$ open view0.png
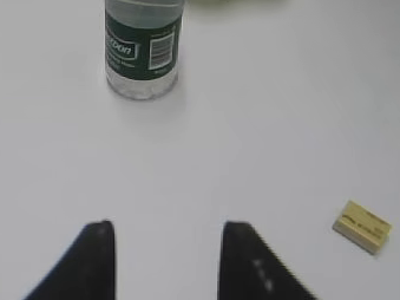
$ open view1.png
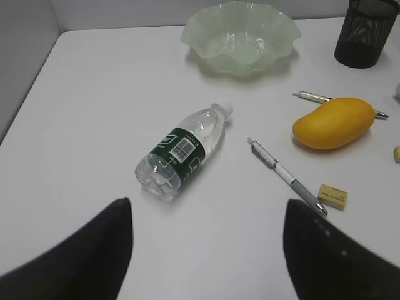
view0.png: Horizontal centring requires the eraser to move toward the left.
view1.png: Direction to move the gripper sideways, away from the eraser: left.
